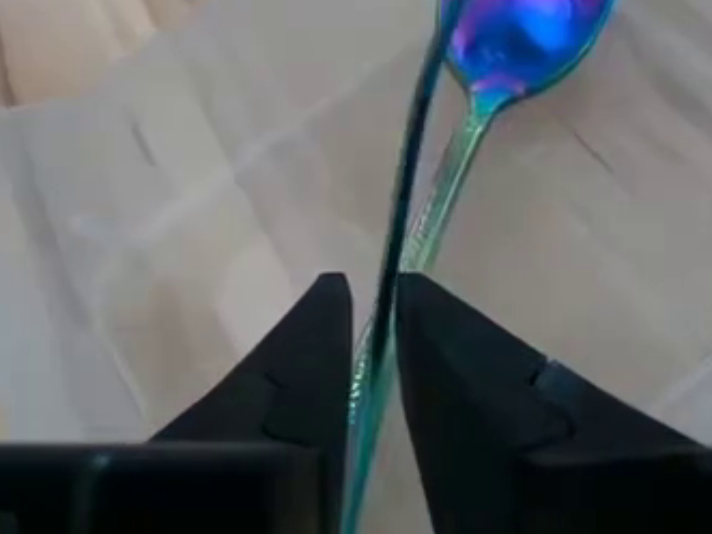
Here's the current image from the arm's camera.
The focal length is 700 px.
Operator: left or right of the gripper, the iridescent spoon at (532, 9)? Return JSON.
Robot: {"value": "right"}
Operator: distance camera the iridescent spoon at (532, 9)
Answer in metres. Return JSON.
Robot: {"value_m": 0.158}
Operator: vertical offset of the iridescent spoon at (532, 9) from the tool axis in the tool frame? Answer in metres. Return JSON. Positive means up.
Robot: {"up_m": 0.036}
